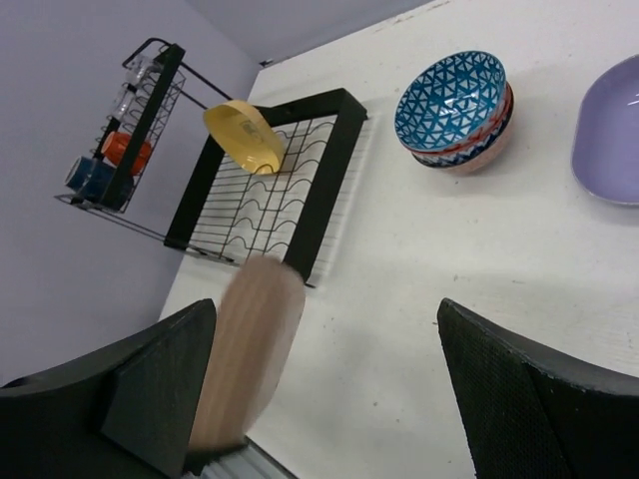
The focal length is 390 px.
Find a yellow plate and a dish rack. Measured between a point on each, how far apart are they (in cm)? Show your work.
Yellow plate: at (238, 127), depth: about 69.9 cm
Dish rack: at (234, 215), depth: about 74.6 cm
Offset in the image plane: about 15.4 cm
Depth offset = 74.6 - 69.9 = 4.7 cm
Straight-line distance = sqrt(offset in the image plane^2 + depth offset^2) = sqrt(15.4^2 + 4.7^2) = 16.1 cm
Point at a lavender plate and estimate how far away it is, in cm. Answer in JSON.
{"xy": [606, 139], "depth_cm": 35.5}
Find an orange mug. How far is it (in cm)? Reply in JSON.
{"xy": [116, 144], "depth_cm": 59.6}
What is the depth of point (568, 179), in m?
0.367
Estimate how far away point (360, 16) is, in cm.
72.7
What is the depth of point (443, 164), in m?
0.401
